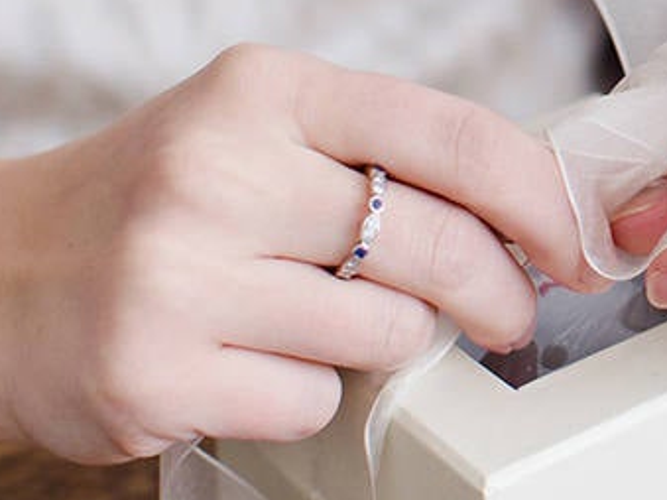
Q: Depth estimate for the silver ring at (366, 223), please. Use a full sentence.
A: Looking through the camera, the silver ring at (366, 223) is about 466 millimetres away.
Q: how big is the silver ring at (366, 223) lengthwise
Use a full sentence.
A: Lengthwise, the silver ring at (366, 223) comes in at around 19 millimetres.
